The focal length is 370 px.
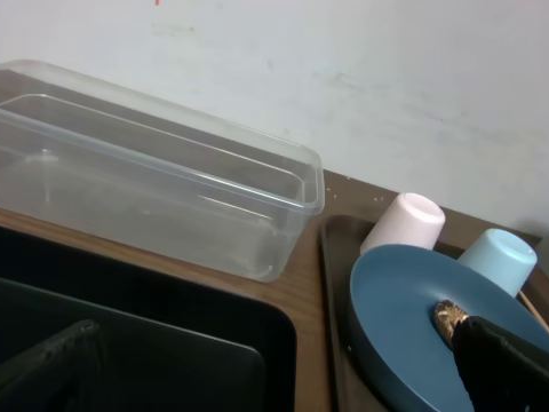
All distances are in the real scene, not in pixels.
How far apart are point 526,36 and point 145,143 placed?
0.532 meters

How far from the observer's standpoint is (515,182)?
2.042 ft

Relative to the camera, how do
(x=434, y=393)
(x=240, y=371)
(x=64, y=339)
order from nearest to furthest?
(x=64, y=339), (x=240, y=371), (x=434, y=393)

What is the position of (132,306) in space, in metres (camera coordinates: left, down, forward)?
(0.106, 0.074, 0.277)

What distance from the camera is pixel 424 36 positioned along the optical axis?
1.696 ft

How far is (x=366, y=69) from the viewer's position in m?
0.543

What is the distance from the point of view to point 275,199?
300mm

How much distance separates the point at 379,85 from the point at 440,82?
0.300 ft

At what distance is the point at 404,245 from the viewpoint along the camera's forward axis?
0.381 m

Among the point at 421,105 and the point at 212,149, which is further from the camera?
the point at 421,105

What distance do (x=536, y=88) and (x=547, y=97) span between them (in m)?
0.024

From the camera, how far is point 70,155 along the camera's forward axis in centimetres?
29.3

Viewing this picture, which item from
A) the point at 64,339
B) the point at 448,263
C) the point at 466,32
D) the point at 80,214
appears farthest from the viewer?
the point at 466,32

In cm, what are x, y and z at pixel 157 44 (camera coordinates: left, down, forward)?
(17.1, -23.6, 54.3)

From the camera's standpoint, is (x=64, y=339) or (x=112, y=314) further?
(x=112, y=314)

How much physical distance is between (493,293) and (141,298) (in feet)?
1.101

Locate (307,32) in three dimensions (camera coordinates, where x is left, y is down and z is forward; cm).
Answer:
(-4.6, -24.5, 52.3)

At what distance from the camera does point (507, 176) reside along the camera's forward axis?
0.618m

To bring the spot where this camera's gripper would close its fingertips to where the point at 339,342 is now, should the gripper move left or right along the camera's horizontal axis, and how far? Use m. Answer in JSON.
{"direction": "right", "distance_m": 0.053}

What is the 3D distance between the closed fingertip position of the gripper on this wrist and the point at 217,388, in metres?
0.185

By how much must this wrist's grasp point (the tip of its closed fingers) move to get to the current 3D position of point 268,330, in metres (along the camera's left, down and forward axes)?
(0.005, 0.058, 0.180)

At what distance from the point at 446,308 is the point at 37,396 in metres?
0.367

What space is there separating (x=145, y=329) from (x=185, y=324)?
1.13 inches

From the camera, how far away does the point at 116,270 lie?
0.872 ft

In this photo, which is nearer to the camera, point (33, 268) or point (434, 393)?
point (33, 268)

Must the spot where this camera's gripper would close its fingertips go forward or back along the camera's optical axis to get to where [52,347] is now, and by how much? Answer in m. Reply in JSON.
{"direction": "back", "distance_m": 0.019}

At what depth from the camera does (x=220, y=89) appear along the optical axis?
1.873 feet
